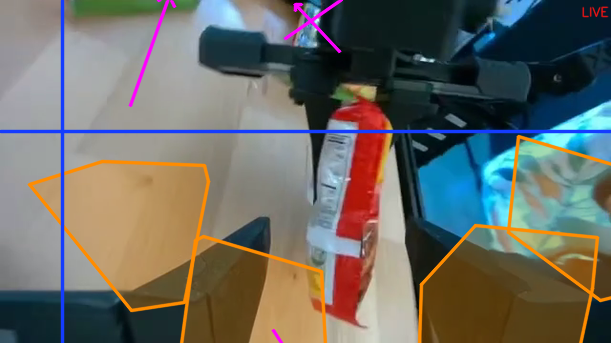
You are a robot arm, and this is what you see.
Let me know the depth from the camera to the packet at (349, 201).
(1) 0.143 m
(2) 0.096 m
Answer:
1
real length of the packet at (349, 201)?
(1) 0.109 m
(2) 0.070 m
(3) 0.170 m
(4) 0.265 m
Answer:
1
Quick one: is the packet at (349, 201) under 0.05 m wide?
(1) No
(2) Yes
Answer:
2
